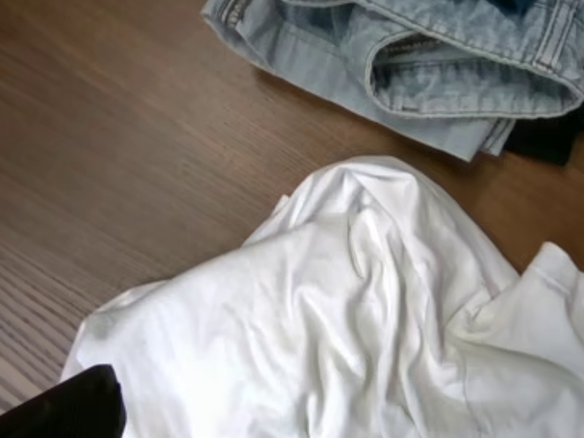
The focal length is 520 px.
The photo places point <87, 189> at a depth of 37.6 cm.
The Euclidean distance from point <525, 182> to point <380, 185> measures 11.7 cm.
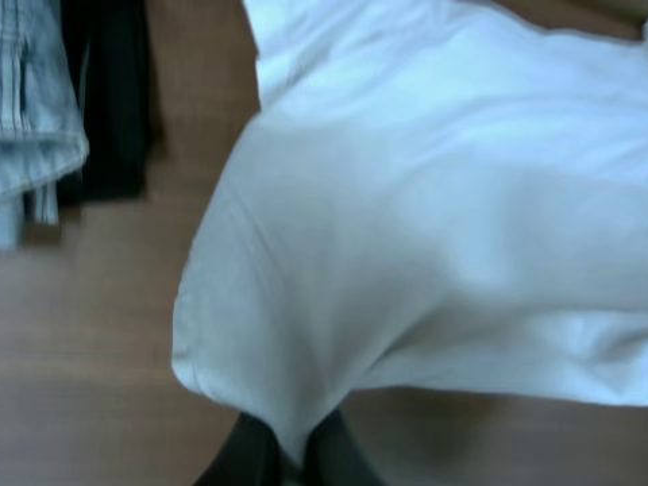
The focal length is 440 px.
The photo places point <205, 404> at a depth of 31.5 cm.
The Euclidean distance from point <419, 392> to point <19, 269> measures 31.7 cm.
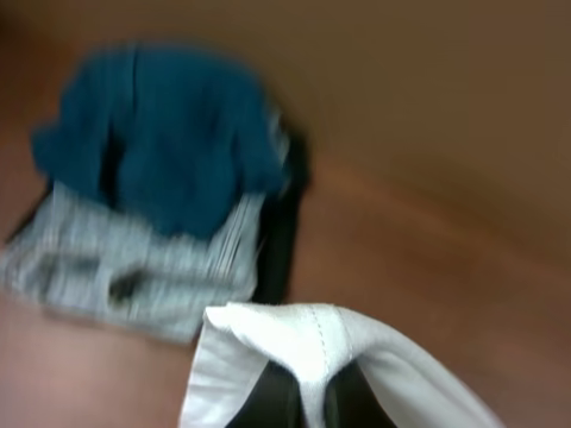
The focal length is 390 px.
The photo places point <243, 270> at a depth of 37.2 cm.
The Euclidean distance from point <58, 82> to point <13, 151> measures 11.8 cm.
